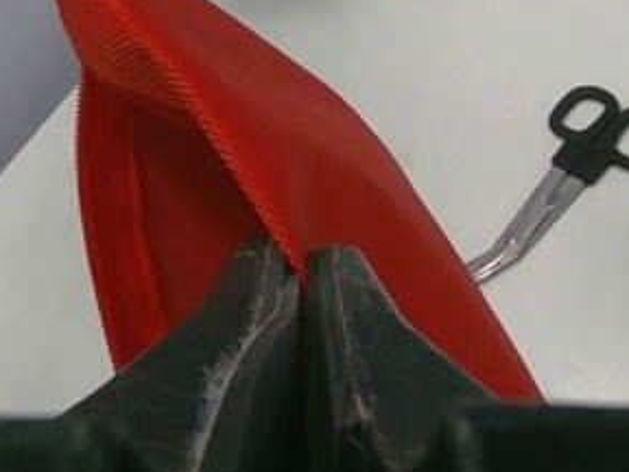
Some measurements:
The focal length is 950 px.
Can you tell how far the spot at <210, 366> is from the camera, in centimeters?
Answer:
The depth is 9.4 cm.
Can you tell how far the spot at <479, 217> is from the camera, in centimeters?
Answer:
The depth is 47.2 cm.
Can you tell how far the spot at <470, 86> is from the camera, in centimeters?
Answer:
The depth is 51.6 cm.
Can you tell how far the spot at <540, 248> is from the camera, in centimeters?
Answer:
The depth is 44.6 cm.
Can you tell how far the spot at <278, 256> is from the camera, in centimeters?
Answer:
The depth is 13.5 cm.
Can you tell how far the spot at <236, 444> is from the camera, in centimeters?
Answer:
The depth is 7.3 cm.
